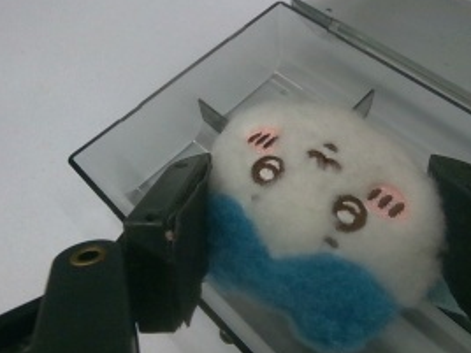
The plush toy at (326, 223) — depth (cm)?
about 7.1 centimeters
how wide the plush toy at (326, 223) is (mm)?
about 53 millimeters
